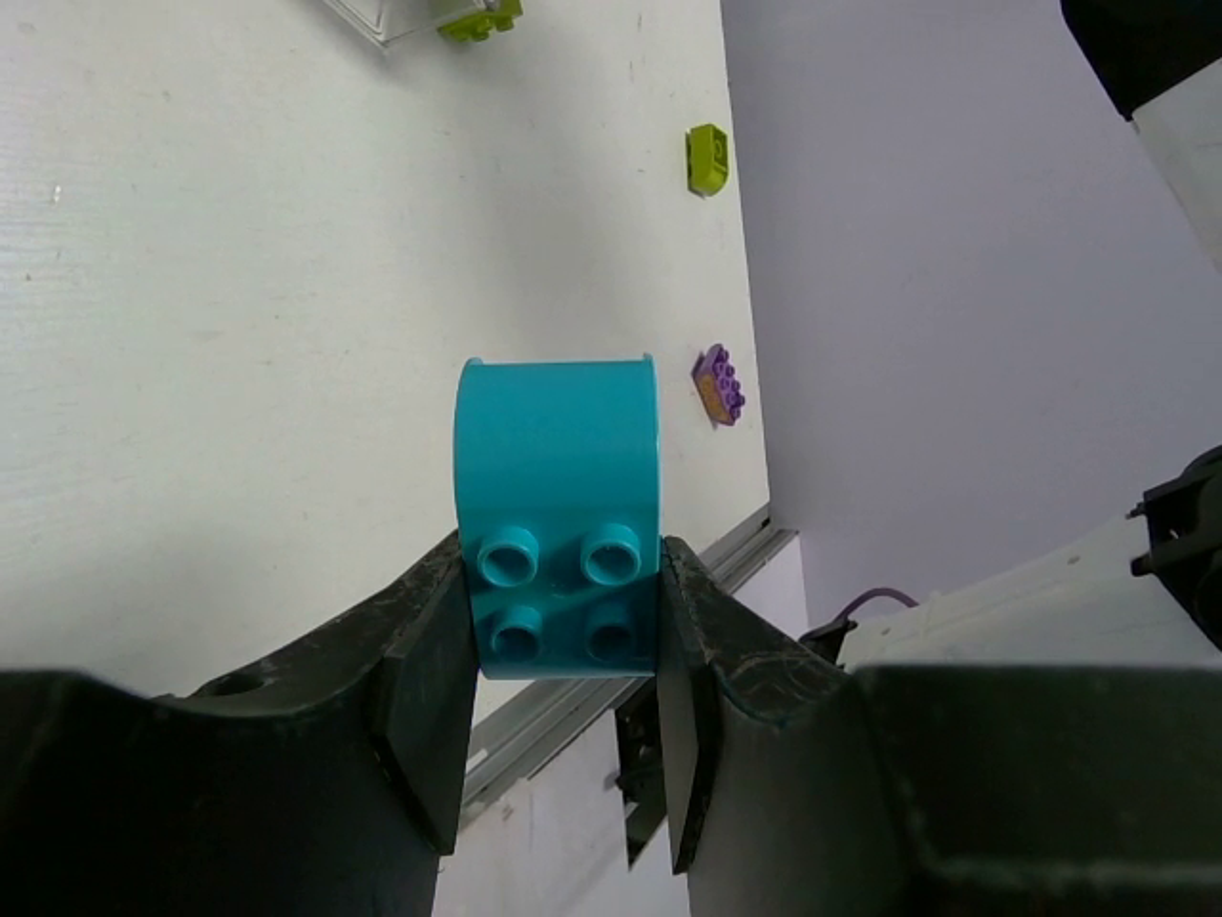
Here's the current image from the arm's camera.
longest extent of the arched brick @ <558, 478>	55 mm
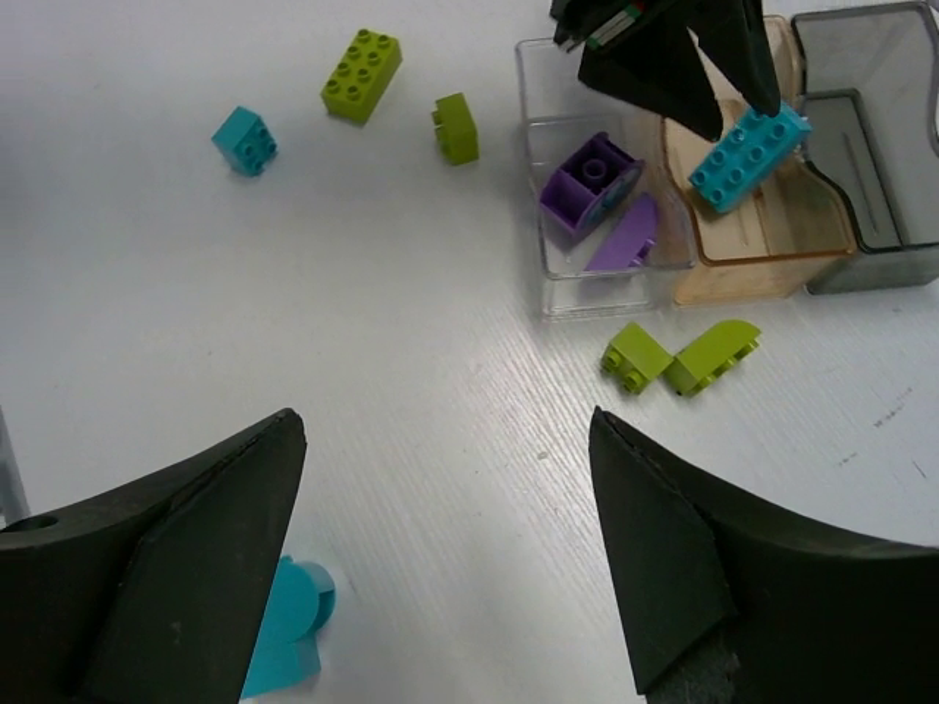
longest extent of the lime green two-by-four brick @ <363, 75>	69 mm
